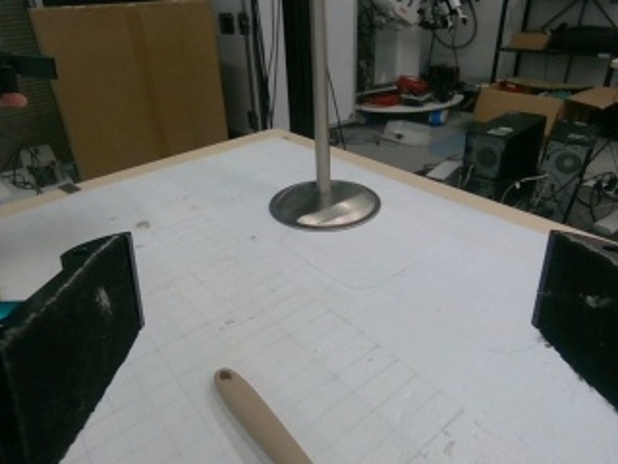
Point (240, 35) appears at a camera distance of 2.145 m.
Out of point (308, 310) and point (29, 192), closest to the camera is point (308, 310).
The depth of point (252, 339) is 0.355 m.
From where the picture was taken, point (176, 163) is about 0.763 m away.
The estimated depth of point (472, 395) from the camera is 0.300 m.
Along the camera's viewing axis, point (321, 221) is 0.516 m out.
